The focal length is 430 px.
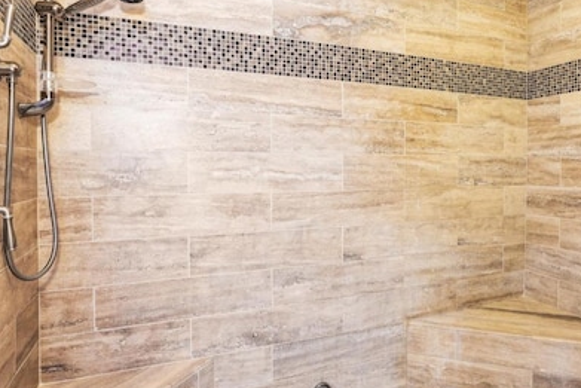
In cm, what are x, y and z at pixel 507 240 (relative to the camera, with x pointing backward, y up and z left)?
(-242, -27, -129)

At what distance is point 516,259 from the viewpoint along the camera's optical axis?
245cm

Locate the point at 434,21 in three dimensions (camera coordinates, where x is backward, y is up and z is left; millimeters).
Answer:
(-2212, 930, -779)

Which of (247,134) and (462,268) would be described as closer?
(247,134)

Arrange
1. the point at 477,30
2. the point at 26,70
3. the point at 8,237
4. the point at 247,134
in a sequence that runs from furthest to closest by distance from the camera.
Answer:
the point at 477,30 > the point at 247,134 > the point at 26,70 > the point at 8,237

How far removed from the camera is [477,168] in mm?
2340

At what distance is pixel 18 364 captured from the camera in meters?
1.59

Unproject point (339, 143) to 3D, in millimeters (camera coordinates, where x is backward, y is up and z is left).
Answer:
(-2071, 246, -244)

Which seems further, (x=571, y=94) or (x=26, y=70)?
(x=571, y=94)

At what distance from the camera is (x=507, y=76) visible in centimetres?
238

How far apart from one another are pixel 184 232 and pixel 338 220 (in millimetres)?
696

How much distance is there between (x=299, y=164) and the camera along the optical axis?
2.02m

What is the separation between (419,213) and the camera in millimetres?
2228

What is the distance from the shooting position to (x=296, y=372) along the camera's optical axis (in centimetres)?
207

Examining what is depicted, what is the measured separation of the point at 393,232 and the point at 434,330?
54cm

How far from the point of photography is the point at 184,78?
188cm

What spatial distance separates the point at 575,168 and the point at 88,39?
239 centimetres

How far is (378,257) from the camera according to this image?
2169 mm

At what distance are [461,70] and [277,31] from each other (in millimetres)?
1051

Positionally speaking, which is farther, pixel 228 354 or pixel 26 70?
pixel 228 354

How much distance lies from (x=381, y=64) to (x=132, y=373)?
1.76 m

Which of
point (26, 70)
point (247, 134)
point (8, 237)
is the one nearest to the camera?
point (8, 237)

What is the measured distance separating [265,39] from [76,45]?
736 millimetres
